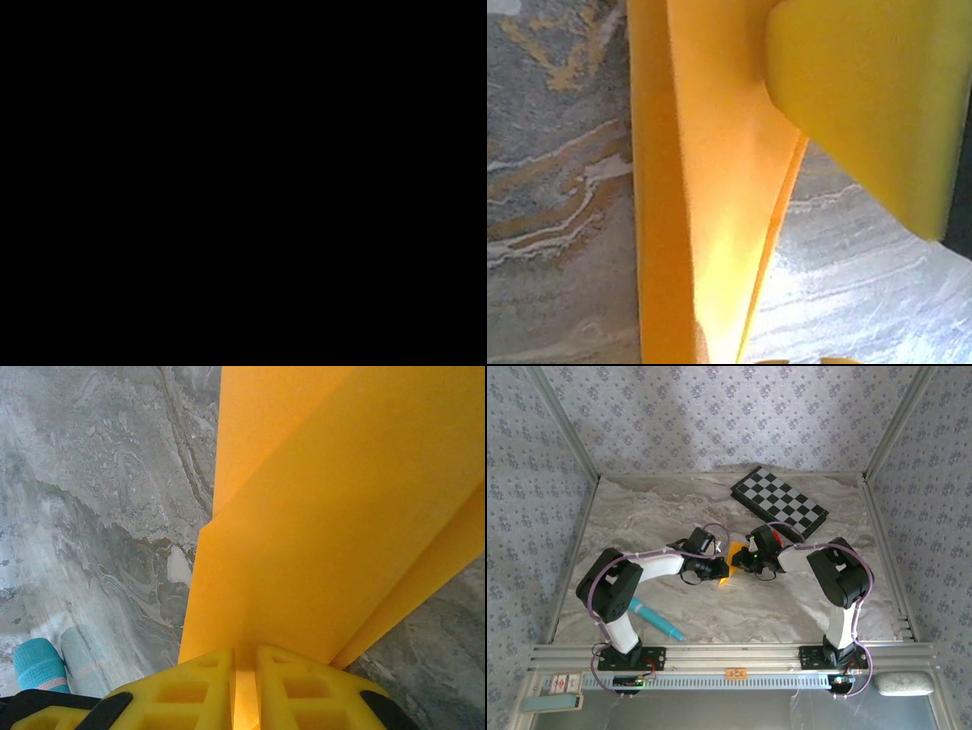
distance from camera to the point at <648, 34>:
9 centimetres
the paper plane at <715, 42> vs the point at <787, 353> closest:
The paper plane at <715, 42>
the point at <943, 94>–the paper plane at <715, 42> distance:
4 centimetres
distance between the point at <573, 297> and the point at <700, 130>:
3 centimetres
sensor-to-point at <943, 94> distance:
6 centimetres
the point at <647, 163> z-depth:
9 centimetres
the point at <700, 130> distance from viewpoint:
10 centimetres
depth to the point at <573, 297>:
9 centimetres
